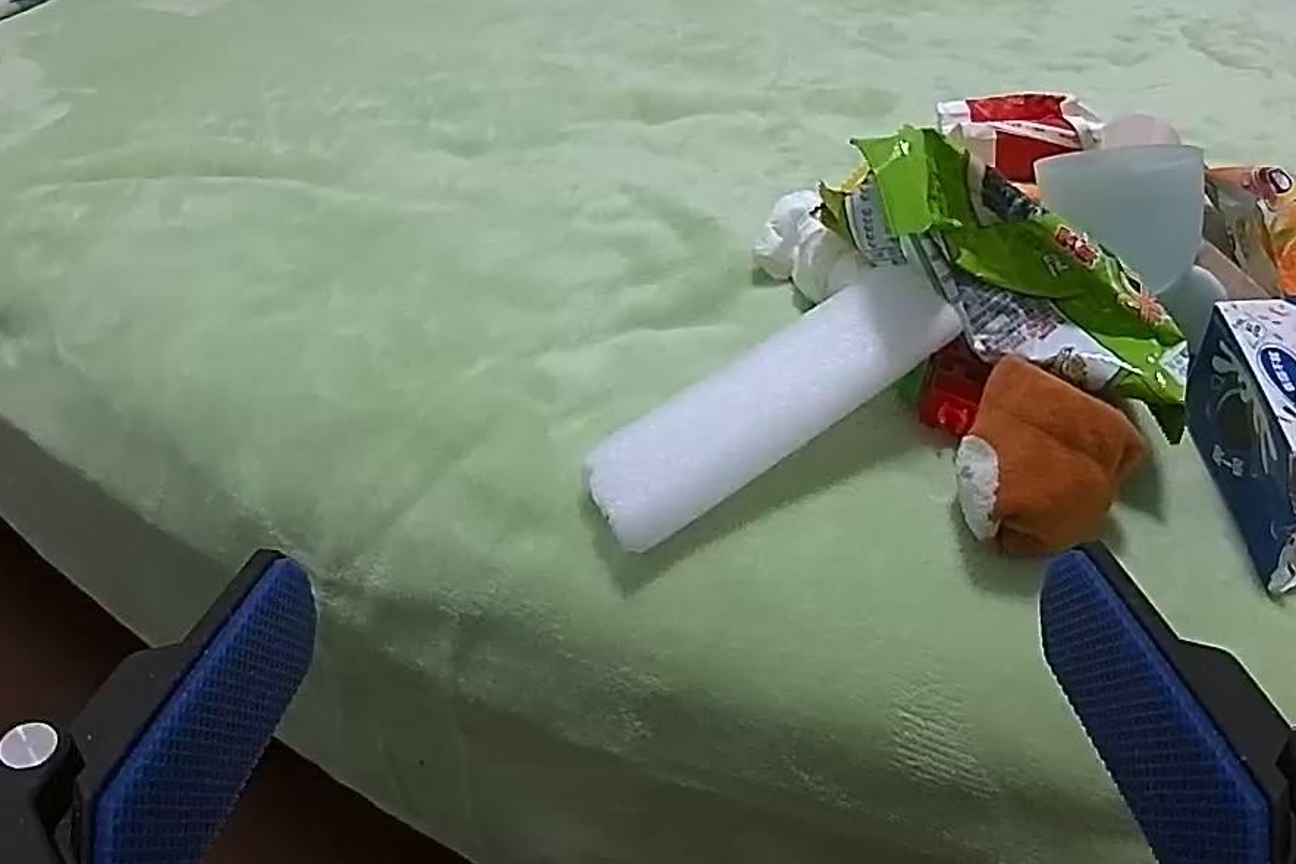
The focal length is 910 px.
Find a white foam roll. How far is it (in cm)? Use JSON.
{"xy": [702, 446], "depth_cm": 24.6}
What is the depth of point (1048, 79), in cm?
52.2
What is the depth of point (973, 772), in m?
0.202
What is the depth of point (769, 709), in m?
0.220
